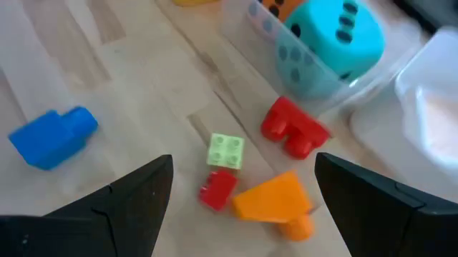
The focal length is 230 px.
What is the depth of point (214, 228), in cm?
21.2
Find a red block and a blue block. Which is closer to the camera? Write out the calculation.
Red block: at (287, 121), depth ≈ 23.6 cm
Blue block: at (50, 138), depth ≈ 18.9 cm
Compare the depths: 18.9 < 23.6
Closer: blue block
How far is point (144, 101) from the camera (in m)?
0.249
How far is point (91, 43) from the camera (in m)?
0.267
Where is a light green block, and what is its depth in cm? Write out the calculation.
Position in the image: (226, 145)
Edge pixels: (209, 148), (241, 153)
Size in the image = √((241 - 209)² + (153 - 148)²) = 32 px
Real size ≈ 3.1 cm
Depth = focal length × real size / size in the image = 230 × 3.1 / 32 = 22.3 cm
